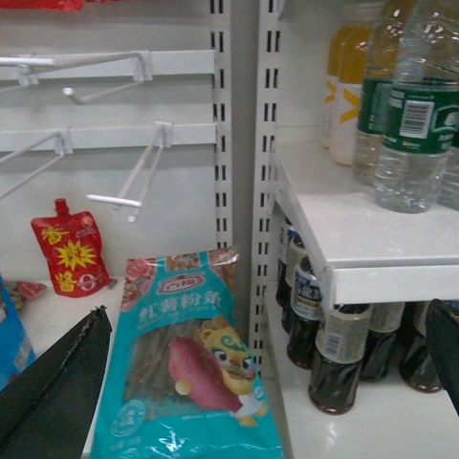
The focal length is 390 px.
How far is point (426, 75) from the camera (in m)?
0.317
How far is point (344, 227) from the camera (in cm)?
35.7
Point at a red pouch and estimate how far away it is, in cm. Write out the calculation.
Location: (70, 252)
Opposite edges: (44, 257), (101, 237)
Size in pixels = √((101 − 44)² + (257 − 237)²) = 60 px
Real size ≈ 9.5 cm
Distance = focal length × real size ÷ size in pixels = 390 × 9.5 ÷ 60 = 61.8 cm
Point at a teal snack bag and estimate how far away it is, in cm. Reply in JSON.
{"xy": [194, 374], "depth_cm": 45.3}
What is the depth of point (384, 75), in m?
0.374
